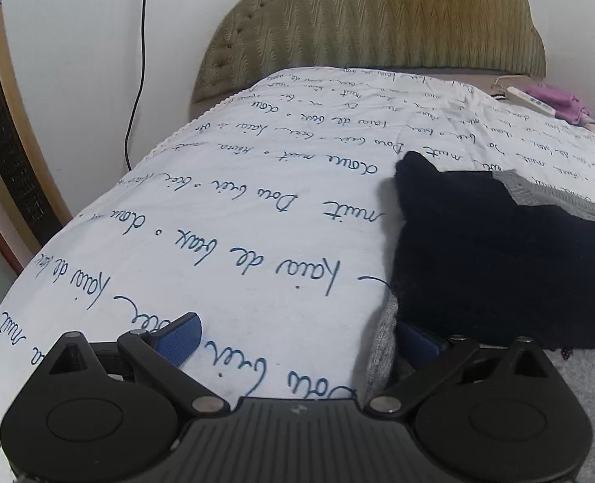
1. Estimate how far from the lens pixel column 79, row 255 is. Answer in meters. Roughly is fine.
around 0.19m
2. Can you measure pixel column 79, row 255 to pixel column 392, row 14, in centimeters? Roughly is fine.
around 104cm
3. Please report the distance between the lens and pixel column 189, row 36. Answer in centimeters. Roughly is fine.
around 60cm
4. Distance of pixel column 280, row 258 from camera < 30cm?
yes
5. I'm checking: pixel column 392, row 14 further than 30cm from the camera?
yes
